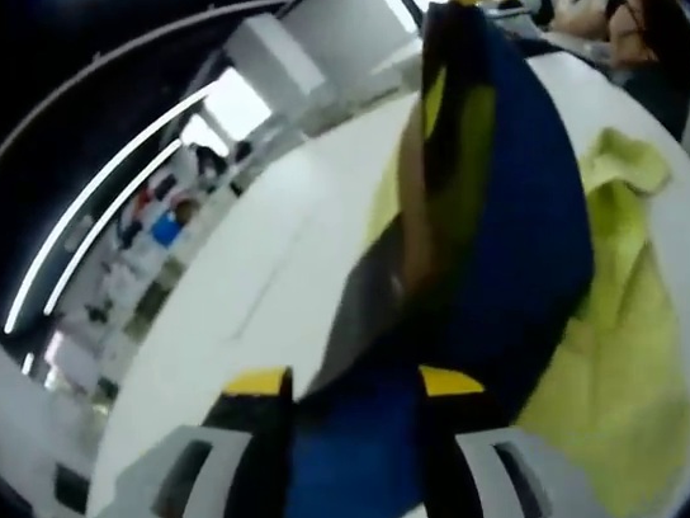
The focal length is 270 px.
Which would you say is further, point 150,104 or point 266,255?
point 150,104

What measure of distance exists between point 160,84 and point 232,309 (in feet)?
15.688

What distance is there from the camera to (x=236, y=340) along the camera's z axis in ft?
1.094

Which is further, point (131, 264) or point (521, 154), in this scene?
point (131, 264)

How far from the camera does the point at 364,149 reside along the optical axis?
0.530m

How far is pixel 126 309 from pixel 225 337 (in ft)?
6.408

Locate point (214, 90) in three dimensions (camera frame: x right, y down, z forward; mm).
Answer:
(-2972, -3785, 4712)

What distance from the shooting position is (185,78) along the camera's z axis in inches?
134.77

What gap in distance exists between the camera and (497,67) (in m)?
0.084

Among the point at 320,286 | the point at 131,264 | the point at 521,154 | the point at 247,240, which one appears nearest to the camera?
the point at 521,154

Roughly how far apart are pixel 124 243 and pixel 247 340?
6171 mm

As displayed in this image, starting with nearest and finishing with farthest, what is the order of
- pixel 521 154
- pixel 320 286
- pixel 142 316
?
pixel 521 154, pixel 320 286, pixel 142 316

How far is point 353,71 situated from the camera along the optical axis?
13.814 feet

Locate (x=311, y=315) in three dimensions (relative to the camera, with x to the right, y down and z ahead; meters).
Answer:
(-0.036, 0.060, 0.280)

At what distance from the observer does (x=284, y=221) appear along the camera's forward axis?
0.516 m

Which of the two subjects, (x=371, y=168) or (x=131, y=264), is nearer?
(x=371, y=168)

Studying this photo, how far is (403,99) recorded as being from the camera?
64.8cm

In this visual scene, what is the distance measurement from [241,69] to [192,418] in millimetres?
5040

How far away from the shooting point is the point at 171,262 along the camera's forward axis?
202.9 cm

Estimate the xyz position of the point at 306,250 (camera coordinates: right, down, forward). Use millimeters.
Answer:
(-55, -12, 383)

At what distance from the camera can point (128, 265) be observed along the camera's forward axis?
1.661m

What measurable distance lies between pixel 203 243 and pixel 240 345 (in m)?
2.024
